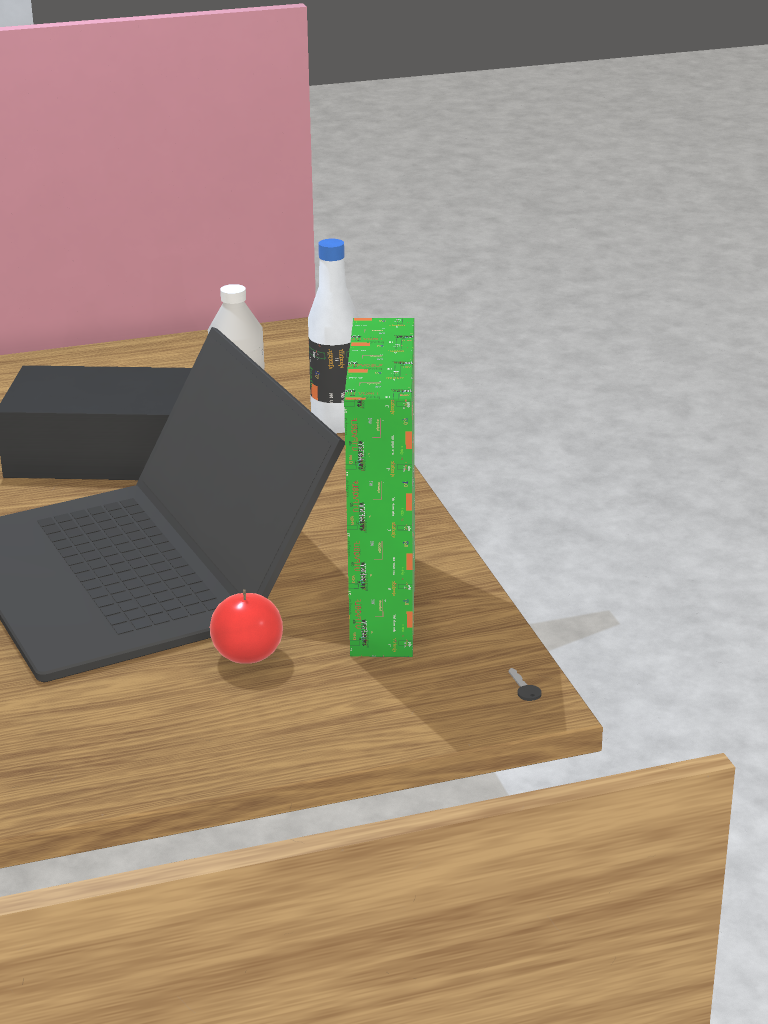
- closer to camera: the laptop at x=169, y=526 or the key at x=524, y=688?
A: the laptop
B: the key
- B
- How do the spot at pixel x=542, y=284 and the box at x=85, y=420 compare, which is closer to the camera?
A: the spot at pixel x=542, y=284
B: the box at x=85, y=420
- B
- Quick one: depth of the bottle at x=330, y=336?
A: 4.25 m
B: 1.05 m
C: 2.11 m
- C
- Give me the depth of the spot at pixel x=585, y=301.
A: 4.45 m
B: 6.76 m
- A
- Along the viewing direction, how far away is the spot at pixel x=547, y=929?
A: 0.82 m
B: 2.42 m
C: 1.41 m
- C
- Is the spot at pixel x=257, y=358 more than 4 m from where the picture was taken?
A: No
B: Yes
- A
